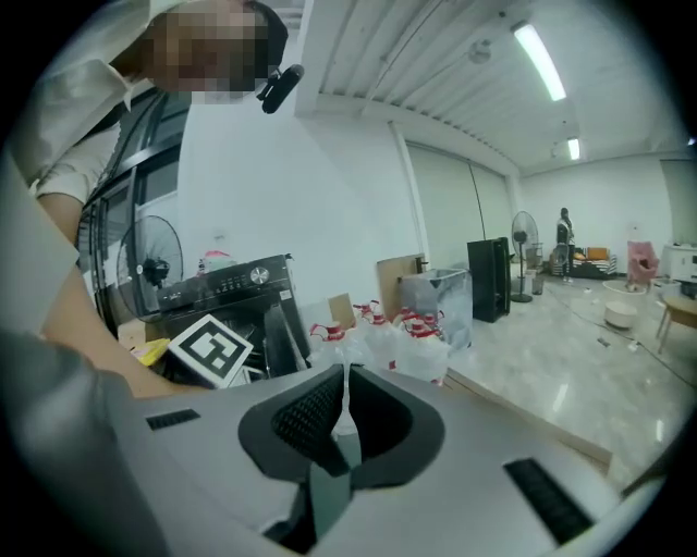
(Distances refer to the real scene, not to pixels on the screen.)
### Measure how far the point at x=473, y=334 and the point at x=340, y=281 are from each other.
162cm

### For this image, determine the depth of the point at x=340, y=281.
153cm

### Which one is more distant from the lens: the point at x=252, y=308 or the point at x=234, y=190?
the point at x=234, y=190

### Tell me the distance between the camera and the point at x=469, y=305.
136cm

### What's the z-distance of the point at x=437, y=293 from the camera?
120cm

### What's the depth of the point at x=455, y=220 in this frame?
228cm

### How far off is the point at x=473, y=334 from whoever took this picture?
159cm

